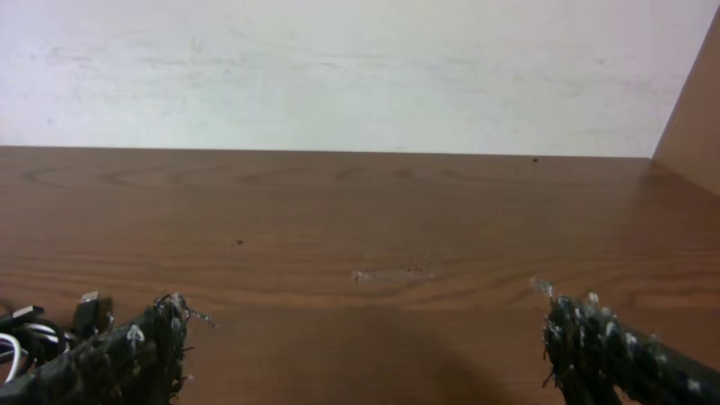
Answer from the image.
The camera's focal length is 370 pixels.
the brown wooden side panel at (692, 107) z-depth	0.573 m
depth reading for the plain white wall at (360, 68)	0.553 m
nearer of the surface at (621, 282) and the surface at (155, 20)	the surface at (621, 282)
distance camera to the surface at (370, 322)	0.310 m
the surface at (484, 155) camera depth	0.631 m
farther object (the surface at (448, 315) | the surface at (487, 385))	the surface at (448, 315)
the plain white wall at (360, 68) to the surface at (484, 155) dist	0.260 m
